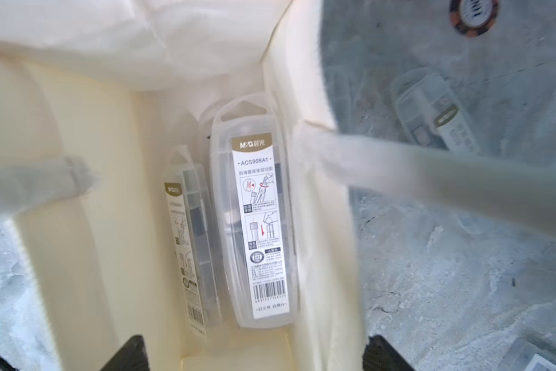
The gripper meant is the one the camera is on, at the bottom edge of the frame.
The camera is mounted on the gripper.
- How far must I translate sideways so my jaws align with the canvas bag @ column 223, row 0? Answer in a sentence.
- Laterally, the canvas bag @ column 223, row 0 lies away from the gripper tips by 9 millimetres to the left.
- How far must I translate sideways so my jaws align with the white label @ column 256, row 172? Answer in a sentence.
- Laterally, the white label @ column 256, row 172 lies away from the gripper tips by 4 millimetres to the right.
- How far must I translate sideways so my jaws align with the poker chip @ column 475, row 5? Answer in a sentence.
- Laterally, the poker chip @ column 475, row 5 lies away from the gripper tips by 181 millimetres to the right.
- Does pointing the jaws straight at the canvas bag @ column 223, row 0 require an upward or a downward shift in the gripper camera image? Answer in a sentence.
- Per the wrist feed, pointing the jaws at the canvas bag @ column 223, row 0 needs a move up.
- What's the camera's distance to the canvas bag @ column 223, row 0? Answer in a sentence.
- Seen from the camera, the canvas bag @ column 223, row 0 lies at a depth of 99 millimetres.
